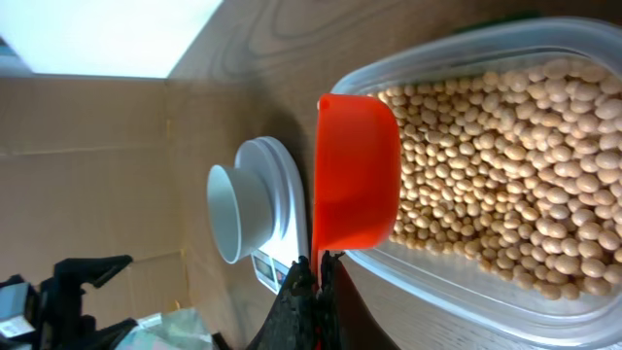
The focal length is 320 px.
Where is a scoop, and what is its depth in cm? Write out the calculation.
Position in the image: (357, 141)
Edges: (354, 248), (360, 96)
Size in pixels = √((360 - 354)² + (248 - 96)²) = 152 px
Physical size ≈ 5.5 cm
Depth = focal length · physical size / size in pixels = 320 · 5.5 / 152 = 11.6 cm
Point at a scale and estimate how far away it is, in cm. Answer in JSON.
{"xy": [262, 156], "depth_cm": 37.4}
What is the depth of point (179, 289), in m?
1.12
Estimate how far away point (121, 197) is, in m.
1.01
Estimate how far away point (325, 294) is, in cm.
7.5
